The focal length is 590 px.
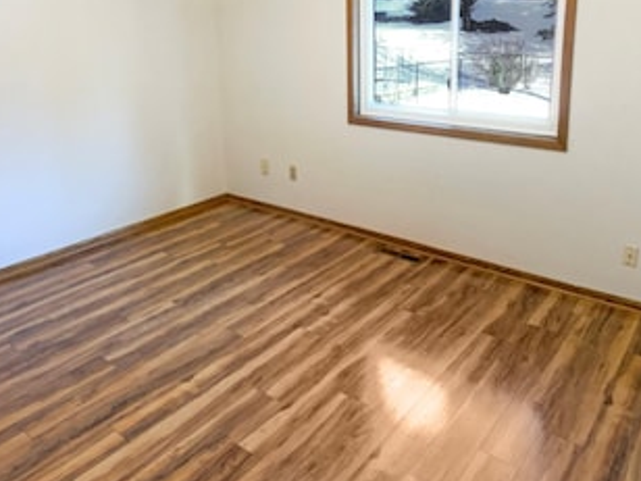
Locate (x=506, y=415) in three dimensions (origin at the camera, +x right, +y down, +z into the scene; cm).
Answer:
(71, 65, 227)

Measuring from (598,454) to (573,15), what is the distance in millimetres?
1977

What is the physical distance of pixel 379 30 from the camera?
3.69 m

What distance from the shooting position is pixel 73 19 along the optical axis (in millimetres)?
3575

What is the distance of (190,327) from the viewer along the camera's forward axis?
2.98 meters

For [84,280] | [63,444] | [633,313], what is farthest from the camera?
[84,280]

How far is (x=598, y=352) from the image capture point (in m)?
2.64

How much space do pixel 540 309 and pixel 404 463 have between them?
1.34 meters

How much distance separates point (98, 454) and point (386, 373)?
114cm

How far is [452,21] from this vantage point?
10.9ft

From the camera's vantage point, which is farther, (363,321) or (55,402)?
(363,321)

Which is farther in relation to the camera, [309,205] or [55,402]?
[309,205]

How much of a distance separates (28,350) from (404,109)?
98.0 inches

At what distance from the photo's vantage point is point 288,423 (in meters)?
2.28

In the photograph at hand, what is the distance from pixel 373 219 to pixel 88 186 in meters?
1.90

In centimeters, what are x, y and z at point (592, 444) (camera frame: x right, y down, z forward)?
(96, 70, 210)

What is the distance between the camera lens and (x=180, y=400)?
2437mm

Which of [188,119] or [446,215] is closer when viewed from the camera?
[446,215]

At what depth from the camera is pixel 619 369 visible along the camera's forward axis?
2514mm

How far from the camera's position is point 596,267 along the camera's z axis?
3061mm

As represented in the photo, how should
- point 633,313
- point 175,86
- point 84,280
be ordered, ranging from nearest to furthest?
point 633,313 < point 84,280 < point 175,86

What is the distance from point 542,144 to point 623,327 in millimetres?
992

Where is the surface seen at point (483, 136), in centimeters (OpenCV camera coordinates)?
(93, -60, 328)
